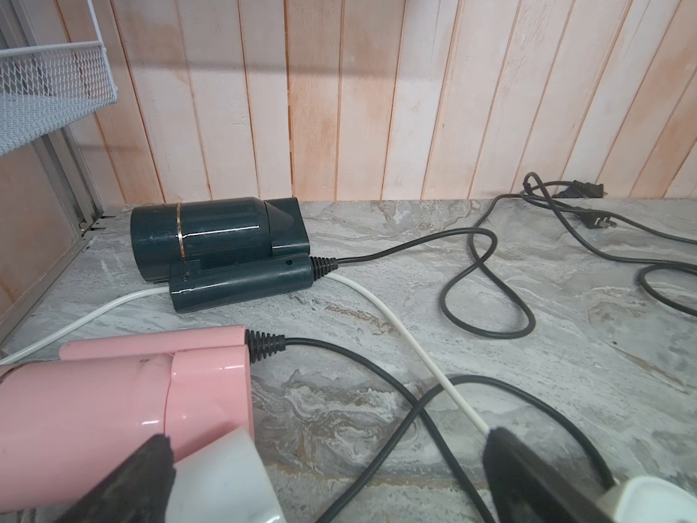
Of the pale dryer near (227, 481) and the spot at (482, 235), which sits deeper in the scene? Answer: I think the spot at (482, 235).
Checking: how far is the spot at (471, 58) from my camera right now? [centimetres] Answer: The camera is 41.1 cm from the spot at (471, 58).
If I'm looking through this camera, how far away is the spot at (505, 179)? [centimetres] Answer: Somewhere near 51.1 cm.
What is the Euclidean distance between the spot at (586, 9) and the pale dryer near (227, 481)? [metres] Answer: 0.565 m
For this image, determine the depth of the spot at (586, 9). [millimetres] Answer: Maybe 402 mm.
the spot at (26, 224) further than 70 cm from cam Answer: no
